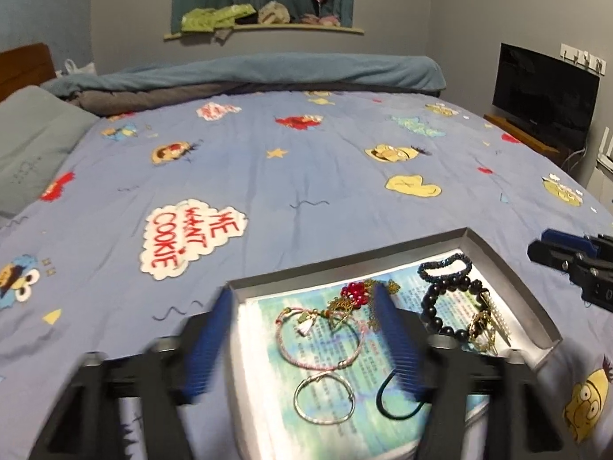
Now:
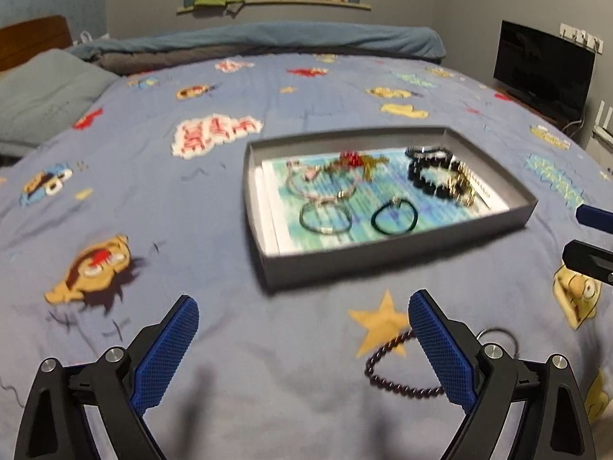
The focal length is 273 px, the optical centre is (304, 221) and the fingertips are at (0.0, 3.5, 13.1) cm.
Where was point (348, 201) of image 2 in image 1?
[350, 368]
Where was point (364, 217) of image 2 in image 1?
[369, 393]
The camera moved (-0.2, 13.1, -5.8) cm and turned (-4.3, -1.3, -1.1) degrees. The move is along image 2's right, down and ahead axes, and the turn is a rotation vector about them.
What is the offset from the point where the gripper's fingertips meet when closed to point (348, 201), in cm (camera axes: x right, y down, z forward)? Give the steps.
Same point in image 1: (350, 368)
Lens distortion: too large to triangulate
Depth by eye ≈ 27.1 cm
Right of the camera = (x − centre x) × depth ÷ focal length = (348 − 304) × 27.1 ÷ 273 = 4.4 cm
Down from the camera = (y − centre y) × depth ÷ focal length = (201 − 221) × 27.1 ÷ 273 = -2.0 cm
Offset = (right, down, depth) − fingertips = (4.4, -2.0, 27.1) − (0.0, 3.5, 13.1) = (4.4, -5.5, 14.0) cm
Between the fingers? no
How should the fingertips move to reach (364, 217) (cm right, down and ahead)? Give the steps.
Same point in image 1: (369, 393)
Lens distortion: too large to triangulate
Depth by eye ≈ 25.2 cm
Right of the camera = (x − centre x) × depth ÷ focal length = (364 − 304) × 25.2 ÷ 273 = 5.5 cm
Down from the camera = (y − centre y) × depth ÷ focal length = (217 − 221) × 25.2 ÷ 273 = -0.4 cm
Offset = (right, down, depth) − fingertips = (5.5, -0.4, 25.2) − (0.0, 3.5, 13.1) = (5.5, -3.9, 12.1) cm
Between the fingers? no
